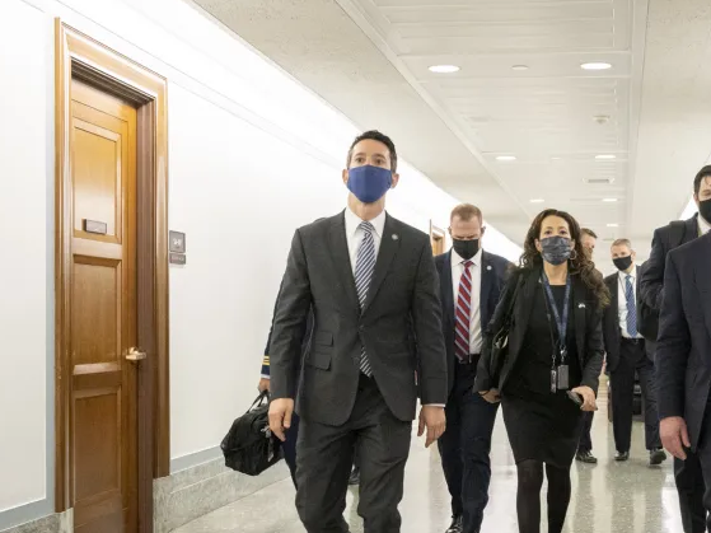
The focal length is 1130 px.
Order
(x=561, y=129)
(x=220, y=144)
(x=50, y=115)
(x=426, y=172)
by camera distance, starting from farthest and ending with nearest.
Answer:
(x=426, y=172), (x=561, y=129), (x=220, y=144), (x=50, y=115)

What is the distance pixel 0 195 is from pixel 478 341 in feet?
7.40

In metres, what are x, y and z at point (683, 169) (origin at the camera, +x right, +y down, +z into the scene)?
(3.67, -1.09, 12.36)

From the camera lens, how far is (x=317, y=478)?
3687mm

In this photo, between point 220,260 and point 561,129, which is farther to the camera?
point 561,129

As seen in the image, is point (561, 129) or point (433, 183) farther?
point (433, 183)

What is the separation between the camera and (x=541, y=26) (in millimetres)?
6427

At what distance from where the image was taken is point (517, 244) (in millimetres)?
26786

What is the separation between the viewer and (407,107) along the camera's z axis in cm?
886

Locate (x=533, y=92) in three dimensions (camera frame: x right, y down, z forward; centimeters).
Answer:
(133, -130, 838)

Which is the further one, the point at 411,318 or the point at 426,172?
the point at 426,172

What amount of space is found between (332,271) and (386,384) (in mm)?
409

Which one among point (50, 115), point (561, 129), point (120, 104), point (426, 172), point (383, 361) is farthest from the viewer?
point (426, 172)

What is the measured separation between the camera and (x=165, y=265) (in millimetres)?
6413

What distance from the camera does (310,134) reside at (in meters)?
9.34

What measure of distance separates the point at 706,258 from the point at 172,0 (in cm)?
391

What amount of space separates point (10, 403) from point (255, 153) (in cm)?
352

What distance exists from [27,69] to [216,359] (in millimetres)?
2615

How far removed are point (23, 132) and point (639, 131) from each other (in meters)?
6.21

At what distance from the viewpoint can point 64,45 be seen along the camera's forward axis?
5.41m

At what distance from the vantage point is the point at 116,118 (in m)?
6.18

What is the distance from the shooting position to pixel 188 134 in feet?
22.6

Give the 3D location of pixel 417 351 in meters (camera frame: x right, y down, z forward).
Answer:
(0.21, 0.29, 3.78)
